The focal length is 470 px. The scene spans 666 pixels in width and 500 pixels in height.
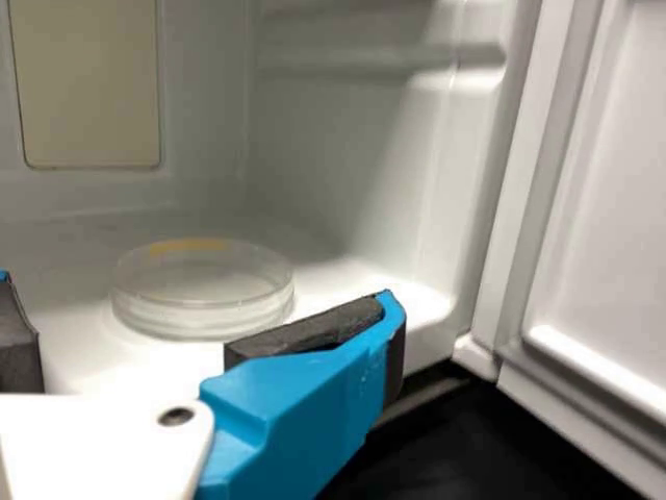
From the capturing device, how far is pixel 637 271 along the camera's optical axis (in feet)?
0.643

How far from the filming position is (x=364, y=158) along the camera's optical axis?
325mm

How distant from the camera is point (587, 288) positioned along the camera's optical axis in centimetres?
21.8

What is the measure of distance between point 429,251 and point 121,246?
0.698ft

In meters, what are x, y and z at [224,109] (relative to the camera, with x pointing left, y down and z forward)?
(0.095, -0.124, 0.428)

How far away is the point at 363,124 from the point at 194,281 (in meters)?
0.154

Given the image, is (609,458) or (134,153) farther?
(134,153)

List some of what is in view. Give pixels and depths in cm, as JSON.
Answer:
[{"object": "petri dish", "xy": [203, 283], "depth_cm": 27.9}, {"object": "incubator", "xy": [354, 126], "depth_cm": 33.0}]

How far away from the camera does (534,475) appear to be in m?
0.259

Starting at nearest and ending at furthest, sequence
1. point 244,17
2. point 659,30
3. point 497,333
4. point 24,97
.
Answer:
point 659,30, point 497,333, point 24,97, point 244,17

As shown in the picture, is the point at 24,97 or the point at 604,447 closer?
the point at 604,447

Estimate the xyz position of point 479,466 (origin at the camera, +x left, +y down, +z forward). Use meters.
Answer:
(-0.084, 0.122, 0.262)

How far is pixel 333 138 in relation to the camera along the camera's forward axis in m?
0.353

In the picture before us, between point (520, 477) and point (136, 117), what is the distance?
0.377 metres

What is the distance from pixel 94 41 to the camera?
0.359 metres

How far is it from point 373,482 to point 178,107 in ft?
1.081

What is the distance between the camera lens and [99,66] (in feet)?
1.199

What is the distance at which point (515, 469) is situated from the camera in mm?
262
